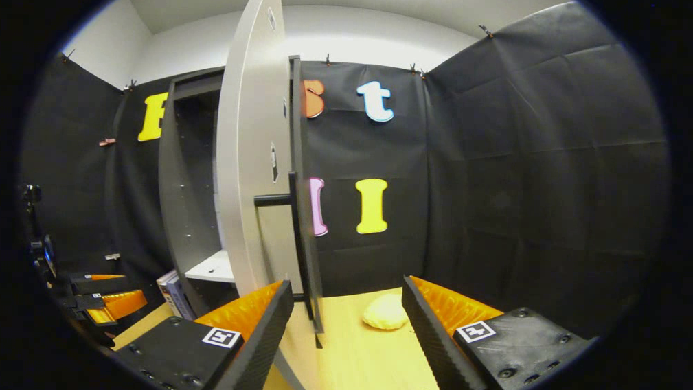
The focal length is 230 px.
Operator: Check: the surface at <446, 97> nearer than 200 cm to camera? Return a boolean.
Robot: True
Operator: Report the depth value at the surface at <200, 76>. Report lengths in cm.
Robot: The camera is 42 cm from the surface at <200, 76>.
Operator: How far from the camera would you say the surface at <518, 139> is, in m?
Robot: It's 0.58 m away.
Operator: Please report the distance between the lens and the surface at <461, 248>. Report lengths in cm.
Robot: Approximately 88 cm.
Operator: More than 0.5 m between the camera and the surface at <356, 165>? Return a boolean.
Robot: True
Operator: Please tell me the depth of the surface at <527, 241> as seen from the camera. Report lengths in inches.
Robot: Roughly 22 in.
